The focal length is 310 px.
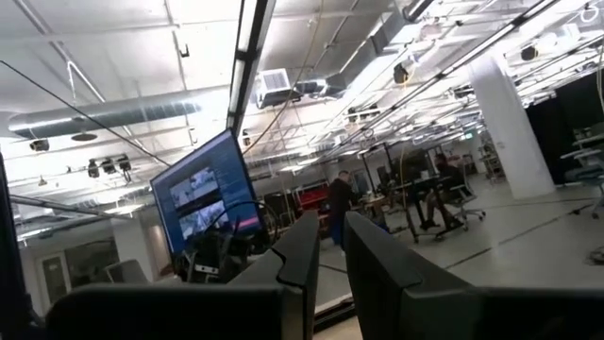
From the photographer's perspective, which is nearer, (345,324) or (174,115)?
(345,324)

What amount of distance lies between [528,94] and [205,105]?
5395 millimetres

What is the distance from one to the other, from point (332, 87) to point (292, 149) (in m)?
1.44

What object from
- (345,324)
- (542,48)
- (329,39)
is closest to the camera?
(345,324)

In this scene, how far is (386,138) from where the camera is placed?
5910 mm

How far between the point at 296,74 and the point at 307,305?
450.2 centimetres

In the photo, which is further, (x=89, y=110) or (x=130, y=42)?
(x=89, y=110)

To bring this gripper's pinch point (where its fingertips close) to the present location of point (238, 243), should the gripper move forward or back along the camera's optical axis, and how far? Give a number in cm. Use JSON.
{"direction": "forward", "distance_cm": 53.0}

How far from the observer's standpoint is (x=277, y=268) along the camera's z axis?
64 mm

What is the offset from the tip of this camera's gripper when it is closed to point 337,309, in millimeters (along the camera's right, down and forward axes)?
(84, 357, 716)

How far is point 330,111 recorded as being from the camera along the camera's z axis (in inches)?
229.03

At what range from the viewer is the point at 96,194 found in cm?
492.4

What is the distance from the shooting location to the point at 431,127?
229.46 inches

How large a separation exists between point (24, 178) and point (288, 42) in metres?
4.22

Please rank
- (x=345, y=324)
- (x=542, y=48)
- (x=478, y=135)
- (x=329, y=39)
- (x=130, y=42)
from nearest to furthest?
1. (x=345, y=324)
2. (x=130, y=42)
3. (x=329, y=39)
4. (x=542, y=48)
5. (x=478, y=135)

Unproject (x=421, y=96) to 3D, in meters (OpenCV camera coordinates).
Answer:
(2.245, -1.399, 5.742)

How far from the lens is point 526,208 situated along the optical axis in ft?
16.78

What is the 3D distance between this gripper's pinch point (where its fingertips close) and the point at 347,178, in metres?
5.79

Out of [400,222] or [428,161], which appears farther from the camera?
[400,222]

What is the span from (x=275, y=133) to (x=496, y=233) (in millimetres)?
3868

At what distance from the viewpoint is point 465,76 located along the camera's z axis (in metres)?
5.59

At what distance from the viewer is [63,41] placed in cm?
264.5

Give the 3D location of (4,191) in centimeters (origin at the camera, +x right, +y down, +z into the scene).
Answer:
(-62.7, 4.3, 63.6)

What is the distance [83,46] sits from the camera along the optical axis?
9.085 feet

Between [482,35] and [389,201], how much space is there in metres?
3.04

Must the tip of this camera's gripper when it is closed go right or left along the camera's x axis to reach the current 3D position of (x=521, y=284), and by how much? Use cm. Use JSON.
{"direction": "right", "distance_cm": 186.6}

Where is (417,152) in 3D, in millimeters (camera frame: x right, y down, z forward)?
(2052, -328, 5431)
